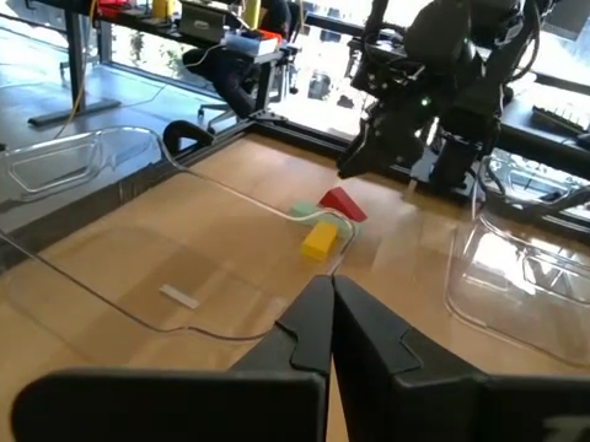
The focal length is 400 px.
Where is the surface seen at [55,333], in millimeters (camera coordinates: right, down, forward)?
(-183, 86, 299)

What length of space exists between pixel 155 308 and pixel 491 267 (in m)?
0.387

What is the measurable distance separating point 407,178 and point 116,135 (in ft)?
1.623

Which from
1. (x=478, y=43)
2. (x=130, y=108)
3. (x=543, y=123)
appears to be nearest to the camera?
(x=478, y=43)

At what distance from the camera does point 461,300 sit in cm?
43.8

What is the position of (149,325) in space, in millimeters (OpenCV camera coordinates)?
(-120, 86, 323)

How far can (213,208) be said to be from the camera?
506 millimetres

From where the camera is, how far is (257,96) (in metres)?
2.400

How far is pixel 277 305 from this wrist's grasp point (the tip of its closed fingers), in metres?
0.279

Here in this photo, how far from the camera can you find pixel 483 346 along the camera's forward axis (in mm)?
393

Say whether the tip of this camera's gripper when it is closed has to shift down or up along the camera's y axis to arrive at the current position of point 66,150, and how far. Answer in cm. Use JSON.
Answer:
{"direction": "up", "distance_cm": 8.2}

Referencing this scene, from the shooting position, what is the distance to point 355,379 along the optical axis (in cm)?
7.5

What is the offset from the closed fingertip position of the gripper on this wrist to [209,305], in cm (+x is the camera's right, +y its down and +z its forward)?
(-8.7, 5.7, 25.1)

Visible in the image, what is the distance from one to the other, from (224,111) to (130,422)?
3549mm

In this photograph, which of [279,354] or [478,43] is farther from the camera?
[478,43]

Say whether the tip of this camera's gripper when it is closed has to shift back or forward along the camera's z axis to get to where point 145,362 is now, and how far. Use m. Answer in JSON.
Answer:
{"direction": "forward", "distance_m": 0.186}

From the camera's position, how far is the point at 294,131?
76.6 cm

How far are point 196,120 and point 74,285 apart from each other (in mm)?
3017

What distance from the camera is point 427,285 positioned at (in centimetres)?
46.4

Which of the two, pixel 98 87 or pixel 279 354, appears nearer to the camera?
pixel 279 354

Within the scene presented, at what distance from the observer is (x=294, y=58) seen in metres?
2.449

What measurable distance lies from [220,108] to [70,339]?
3324 millimetres

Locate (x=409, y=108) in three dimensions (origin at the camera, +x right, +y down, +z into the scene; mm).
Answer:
(132, -130, 460)

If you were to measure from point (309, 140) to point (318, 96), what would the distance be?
265.0cm

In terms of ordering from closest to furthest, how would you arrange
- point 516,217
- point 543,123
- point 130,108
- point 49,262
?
point 49,262 → point 516,217 → point 543,123 → point 130,108

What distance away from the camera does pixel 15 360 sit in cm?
27.2

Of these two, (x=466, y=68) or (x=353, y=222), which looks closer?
(x=466, y=68)
